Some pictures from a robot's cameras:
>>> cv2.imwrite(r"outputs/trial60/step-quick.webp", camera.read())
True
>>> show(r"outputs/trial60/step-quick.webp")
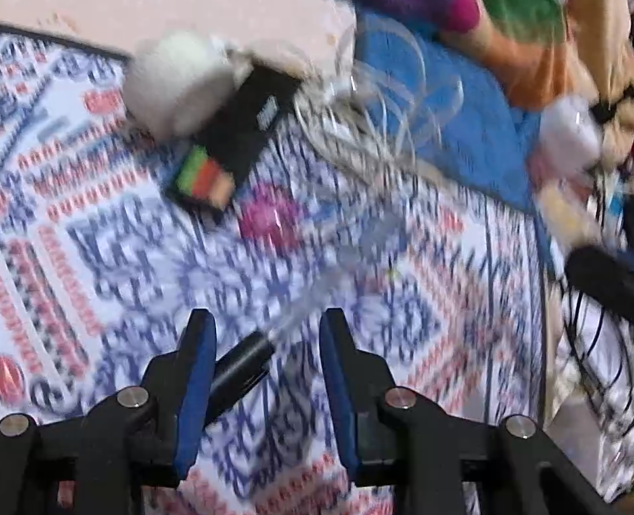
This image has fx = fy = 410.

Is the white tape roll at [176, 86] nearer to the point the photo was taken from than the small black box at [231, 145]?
Yes
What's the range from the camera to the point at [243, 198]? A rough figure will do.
~6 in
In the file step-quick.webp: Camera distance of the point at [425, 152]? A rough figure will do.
~8 in
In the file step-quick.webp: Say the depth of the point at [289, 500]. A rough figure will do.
~5 in
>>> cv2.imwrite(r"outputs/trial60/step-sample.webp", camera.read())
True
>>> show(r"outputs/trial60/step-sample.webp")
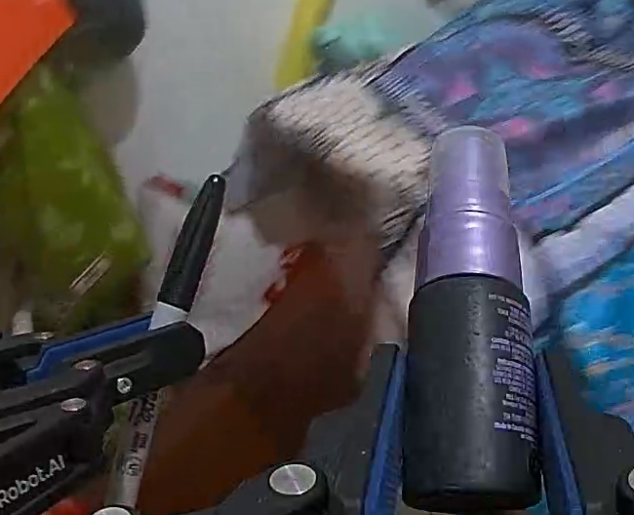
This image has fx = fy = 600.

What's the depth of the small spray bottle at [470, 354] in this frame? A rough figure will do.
~4 in
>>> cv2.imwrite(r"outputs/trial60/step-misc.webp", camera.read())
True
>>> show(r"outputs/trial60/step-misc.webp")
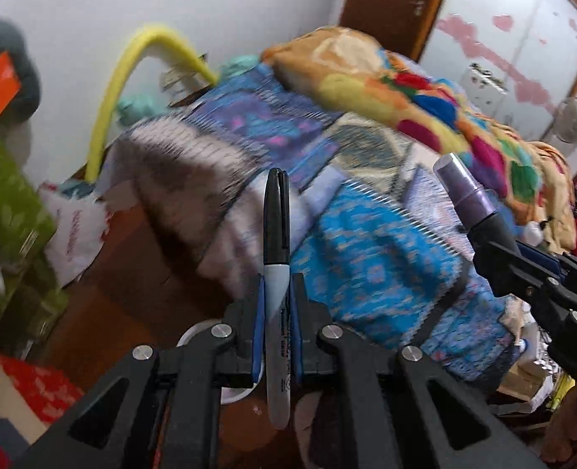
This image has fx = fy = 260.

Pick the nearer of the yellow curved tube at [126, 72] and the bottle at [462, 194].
The bottle
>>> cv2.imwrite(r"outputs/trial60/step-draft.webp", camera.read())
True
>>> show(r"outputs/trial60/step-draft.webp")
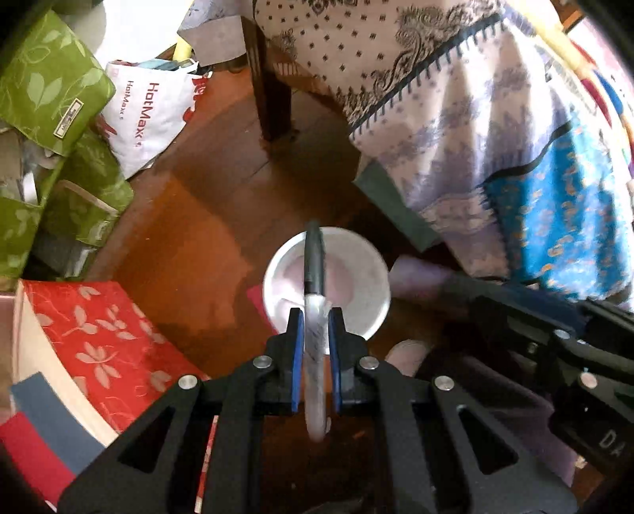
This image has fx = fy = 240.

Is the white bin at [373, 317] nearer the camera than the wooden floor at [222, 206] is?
Yes
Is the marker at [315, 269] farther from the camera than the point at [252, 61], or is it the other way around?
The point at [252, 61]
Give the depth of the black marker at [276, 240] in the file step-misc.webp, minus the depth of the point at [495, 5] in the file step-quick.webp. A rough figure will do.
-6 in
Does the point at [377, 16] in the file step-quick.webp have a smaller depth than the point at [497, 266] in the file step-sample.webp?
No
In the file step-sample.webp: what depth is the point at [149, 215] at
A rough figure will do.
~39 in
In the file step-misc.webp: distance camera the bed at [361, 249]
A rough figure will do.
~15 in
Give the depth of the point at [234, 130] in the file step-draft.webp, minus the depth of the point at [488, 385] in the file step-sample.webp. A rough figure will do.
18 in
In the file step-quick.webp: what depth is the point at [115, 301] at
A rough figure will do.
~5 in
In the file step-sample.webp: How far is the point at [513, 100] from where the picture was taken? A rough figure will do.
~19 in
